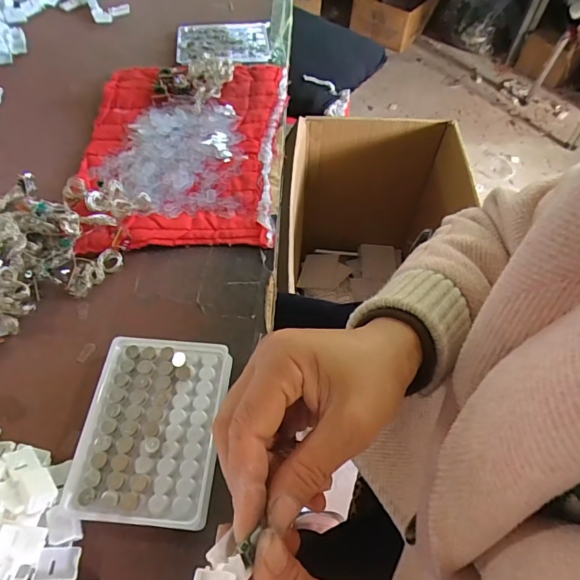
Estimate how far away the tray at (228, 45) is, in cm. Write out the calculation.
Edge pixels: (176, 46), (269, 42)
Real span ≈ 13.5 cm
Span in the image = √((269 − 176)² + (46 − 42)²) = 93 px
Focal length ≈ 430 px
Depth = focal length × real span ÷ span in the image = 430 × 13.5 ÷ 93 = 62.4 cm
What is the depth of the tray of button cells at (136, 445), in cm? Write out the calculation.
Edge pixels: (164, 340), (134, 525)
Real span ≈ 14.2 cm
Span in the image = √((164 − 134)² + (525 − 340)²) = 187 px
Depth = focal length × real span ÷ span in the image = 430 × 14.2 ÷ 187 = 32.7 cm
